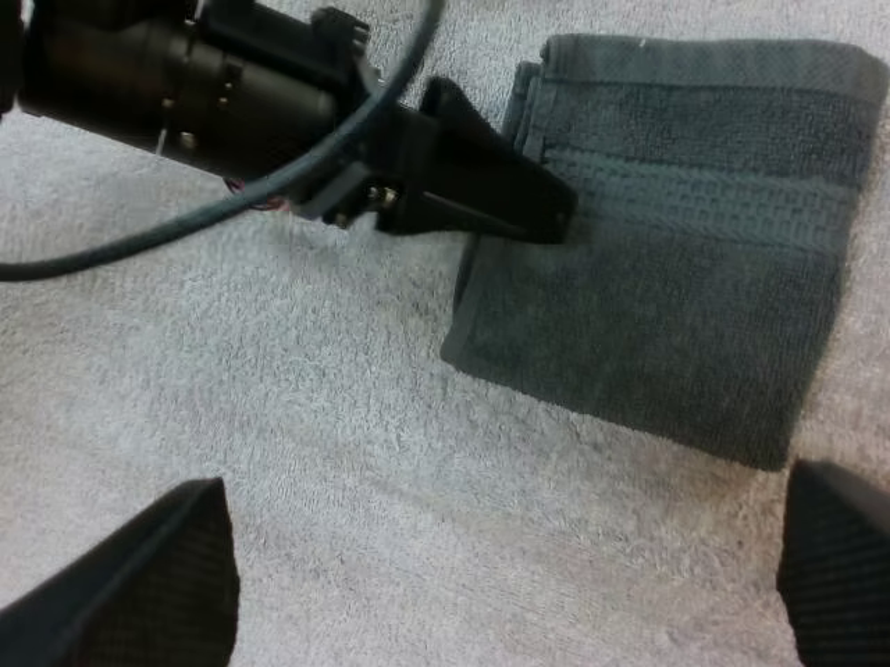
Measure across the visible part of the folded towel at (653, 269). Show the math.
True size ≈ 16.7 cm
Edges: (610, 420), (719, 42)
Apparent size = √((719 − 610)² + (420 − 42)²) = 393 px
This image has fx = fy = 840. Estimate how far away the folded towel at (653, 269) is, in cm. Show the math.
Distance from the camera = focal length × true size ÷ apparent size = 840 × 16.7 ÷ 393 = 35.7 cm
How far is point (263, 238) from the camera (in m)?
0.43
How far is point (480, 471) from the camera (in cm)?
37.0
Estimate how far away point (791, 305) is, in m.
0.33
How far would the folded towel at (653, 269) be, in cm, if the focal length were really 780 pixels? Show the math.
Distance from the camera = focal length × true size ÷ apparent size = 780 × 16.7 ÷ 393 = 33.1 cm
